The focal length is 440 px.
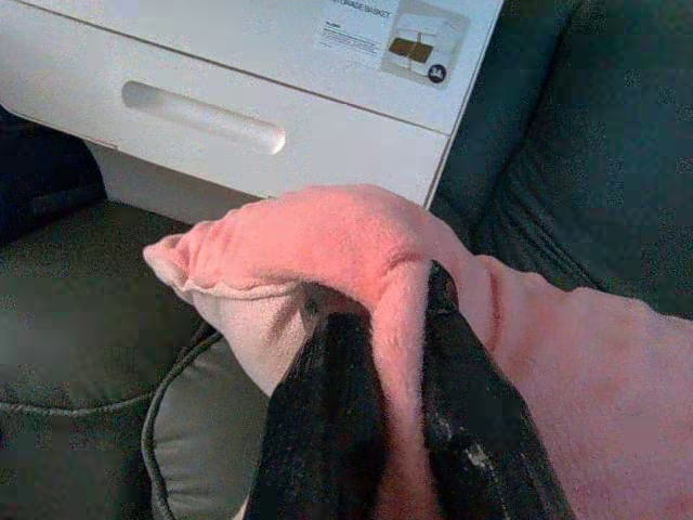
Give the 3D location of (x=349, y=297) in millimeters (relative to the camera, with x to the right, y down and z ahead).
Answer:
(-1, 7, 80)

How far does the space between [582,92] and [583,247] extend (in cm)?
22.6

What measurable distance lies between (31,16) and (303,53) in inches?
7.81

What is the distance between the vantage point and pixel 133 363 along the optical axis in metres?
0.323

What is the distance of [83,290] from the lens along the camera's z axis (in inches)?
13.79

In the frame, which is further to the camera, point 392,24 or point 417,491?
point 392,24

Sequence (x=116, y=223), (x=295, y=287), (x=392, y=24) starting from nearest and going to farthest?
(x=295, y=287)
(x=392, y=24)
(x=116, y=223)

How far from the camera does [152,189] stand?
1.414 ft

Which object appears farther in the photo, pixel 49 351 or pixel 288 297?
pixel 49 351

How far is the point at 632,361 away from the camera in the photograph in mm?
113

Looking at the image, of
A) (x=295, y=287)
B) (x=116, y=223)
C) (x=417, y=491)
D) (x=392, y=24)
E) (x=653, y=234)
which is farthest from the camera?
(x=653, y=234)

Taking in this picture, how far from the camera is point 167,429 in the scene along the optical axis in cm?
30.6

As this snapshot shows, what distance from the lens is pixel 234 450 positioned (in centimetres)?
29.8

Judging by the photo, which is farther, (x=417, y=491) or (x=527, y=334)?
(x=527, y=334)

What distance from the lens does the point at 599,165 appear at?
631 millimetres

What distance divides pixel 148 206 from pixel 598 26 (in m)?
0.652

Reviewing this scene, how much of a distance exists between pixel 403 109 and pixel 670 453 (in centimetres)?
26.0

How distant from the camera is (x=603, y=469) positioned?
89mm

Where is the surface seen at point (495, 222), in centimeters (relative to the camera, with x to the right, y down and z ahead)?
(23.1, -6.2, 71.3)

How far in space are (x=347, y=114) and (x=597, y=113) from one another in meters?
0.484

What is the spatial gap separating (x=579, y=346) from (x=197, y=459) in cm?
26.9

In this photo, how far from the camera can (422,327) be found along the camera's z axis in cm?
6.9

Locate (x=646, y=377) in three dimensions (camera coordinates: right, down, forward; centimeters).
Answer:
(7.2, 2.9, 10.8)
